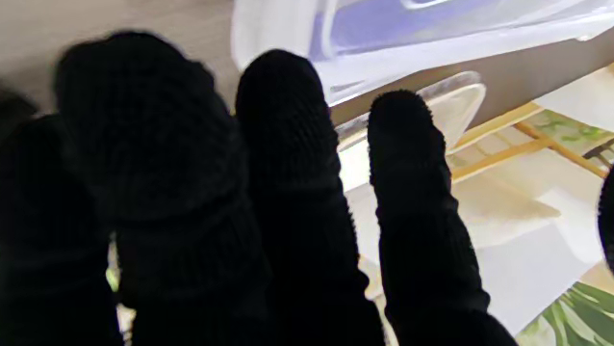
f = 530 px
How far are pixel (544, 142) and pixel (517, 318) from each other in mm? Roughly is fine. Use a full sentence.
A string stretched from pixel (544, 142) to pixel (517, 318) would measure 254 millimetres.
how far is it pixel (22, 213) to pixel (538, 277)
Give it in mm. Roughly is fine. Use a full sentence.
The actual distance between pixel (22, 213) and pixel (538, 277) is close to 530 millimetres.
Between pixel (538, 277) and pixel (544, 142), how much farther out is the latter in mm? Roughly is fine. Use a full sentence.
The depth gap between pixel (538, 277) and the farther pixel (544, 142) is 126 millimetres.
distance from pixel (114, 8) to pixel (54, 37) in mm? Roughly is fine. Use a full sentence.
Taking depth into account, pixel (114, 8) and pixel (54, 37) are 25 millimetres apart.
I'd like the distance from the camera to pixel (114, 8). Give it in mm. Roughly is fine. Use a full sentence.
The range from the camera to pixel (114, 8) is 201 millimetres.
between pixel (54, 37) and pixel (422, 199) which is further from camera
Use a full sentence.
When pixel (54, 37) and pixel (422, 199) are compared by camera distance, the farther is pixel (54, 37).
